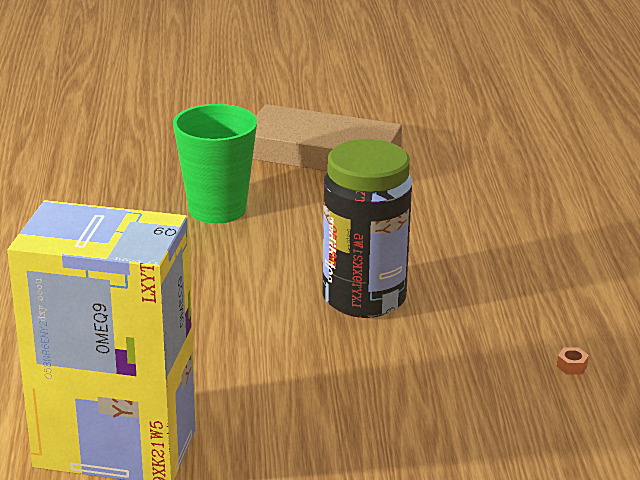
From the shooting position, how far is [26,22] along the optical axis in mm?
1579

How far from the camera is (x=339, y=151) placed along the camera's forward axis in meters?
1.044

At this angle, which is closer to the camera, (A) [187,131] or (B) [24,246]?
(B) [24,246]

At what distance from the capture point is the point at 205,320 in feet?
3.518

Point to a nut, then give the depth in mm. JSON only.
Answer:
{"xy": [572, 361], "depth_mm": 1014}

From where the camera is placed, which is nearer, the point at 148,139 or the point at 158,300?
the point at 158,300

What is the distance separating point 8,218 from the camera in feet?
3.943

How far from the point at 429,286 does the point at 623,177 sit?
0.861ft

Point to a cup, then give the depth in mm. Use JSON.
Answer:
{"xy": [216, 160], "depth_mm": 1160}

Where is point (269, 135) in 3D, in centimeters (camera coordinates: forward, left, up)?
(128.9, 4.5, 9.4)

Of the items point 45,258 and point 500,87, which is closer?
point 45,258

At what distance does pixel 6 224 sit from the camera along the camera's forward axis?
119.3 centimetres

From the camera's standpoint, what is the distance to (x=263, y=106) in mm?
1343

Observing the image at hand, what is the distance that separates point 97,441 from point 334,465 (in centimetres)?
15.3

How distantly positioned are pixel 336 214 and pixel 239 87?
43.1 cm

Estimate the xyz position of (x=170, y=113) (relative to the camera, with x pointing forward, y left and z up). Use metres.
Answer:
(1.382, 0.144, 0.122)

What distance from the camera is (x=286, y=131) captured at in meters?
1.296

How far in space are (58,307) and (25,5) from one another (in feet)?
2.777

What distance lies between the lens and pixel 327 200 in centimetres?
104.2
